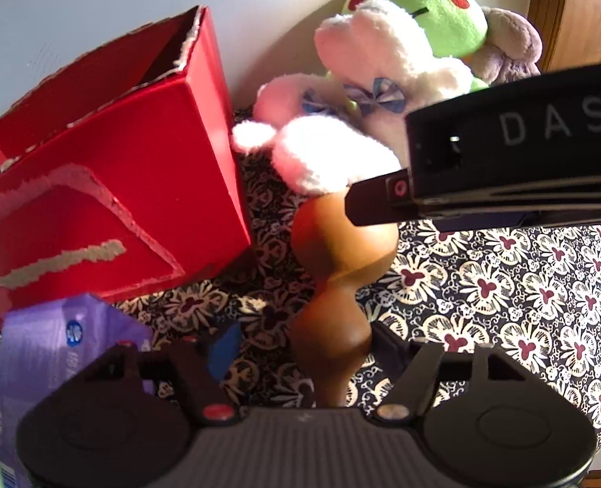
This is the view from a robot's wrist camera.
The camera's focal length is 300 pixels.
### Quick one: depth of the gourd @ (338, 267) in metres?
0.139 meters

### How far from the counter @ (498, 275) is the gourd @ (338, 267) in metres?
0.123 meters

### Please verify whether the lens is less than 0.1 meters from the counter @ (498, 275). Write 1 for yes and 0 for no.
0

